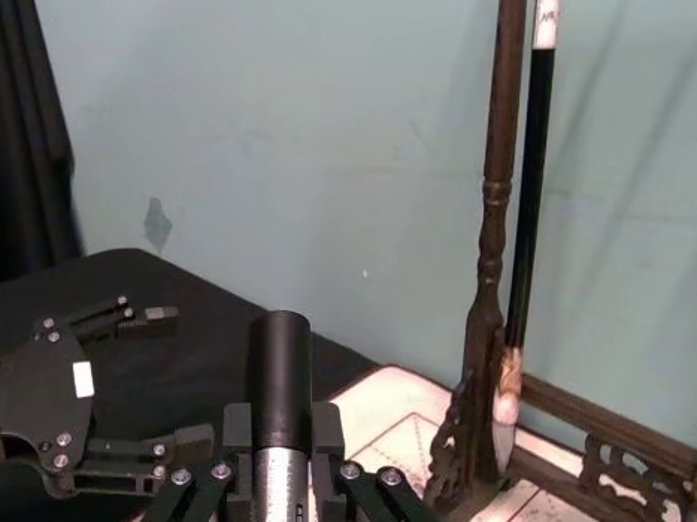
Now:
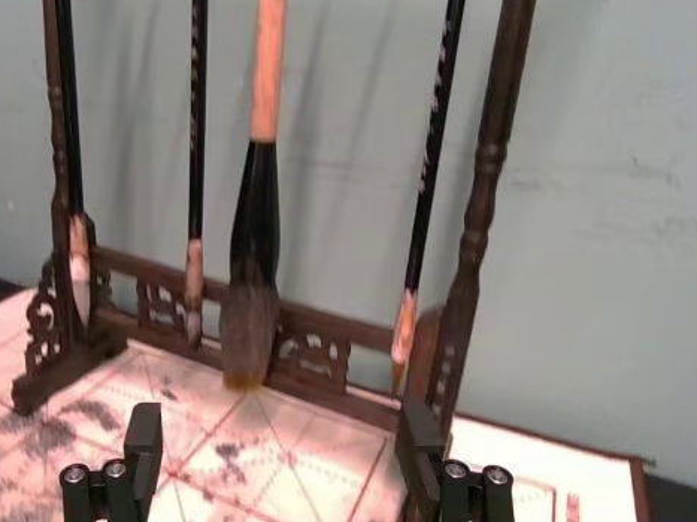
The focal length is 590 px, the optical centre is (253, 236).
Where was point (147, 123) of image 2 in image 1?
[565, 200]
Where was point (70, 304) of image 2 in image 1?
[479, 438]
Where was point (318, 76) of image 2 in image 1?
out of view
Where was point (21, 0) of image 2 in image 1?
[403, 52]
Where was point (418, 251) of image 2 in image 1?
out of view
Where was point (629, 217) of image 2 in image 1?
out of view
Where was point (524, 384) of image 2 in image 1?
out of view
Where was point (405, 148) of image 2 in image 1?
out of view
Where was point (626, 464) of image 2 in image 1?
out of view
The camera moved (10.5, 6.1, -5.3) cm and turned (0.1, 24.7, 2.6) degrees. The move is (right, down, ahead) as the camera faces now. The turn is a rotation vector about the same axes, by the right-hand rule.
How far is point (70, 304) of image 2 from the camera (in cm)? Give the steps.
Same point in image 1: (479, 438)
Lens distortion: small
With the camera's turn undone = (479, 438) rotated by (-0.1, -24.7, -2.6) degrees = (223, 421)
Disparity in x = 223 - 70 = 153 px
Pixels from centre = 223 - 253 = -30 px
Depth = (focal length * move right - pixels from centre * move ahead) / disparity = (590 * 10.5 - (-30) * (-5.3)) / 153 = (6195 - 159) / 153 = 6036 / 153 = 39.5 cm
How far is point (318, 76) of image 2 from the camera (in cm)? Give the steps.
Same point in image 1: out of view, so can't triangulate
Depth by eye ~ 38.4 cm
